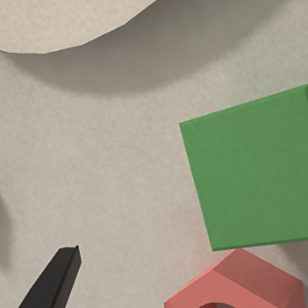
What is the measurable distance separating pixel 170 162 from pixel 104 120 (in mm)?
32

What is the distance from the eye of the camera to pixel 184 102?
0.138 m

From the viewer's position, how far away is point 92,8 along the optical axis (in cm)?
13.4

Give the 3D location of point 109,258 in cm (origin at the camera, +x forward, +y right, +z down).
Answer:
(16.6, -1.8, 4.2)

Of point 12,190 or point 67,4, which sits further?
point 12,190

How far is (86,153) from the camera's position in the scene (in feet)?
0.543

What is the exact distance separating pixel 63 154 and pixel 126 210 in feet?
0.121

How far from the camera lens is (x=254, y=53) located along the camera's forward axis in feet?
0.401

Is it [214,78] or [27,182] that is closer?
[214,78]

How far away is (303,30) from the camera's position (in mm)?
114

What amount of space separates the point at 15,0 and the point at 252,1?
0.088m

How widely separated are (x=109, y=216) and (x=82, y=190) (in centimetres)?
1.6

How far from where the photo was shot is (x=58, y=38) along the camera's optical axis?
0.140 meters

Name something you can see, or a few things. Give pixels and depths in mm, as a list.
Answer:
- cube (275, 169): 89 mm

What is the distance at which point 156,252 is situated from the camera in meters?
0.153

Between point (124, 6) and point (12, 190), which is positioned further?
point (12, 190)

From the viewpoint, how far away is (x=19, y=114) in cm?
18.4

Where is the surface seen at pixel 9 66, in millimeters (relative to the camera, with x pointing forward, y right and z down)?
(183, -61, -38)
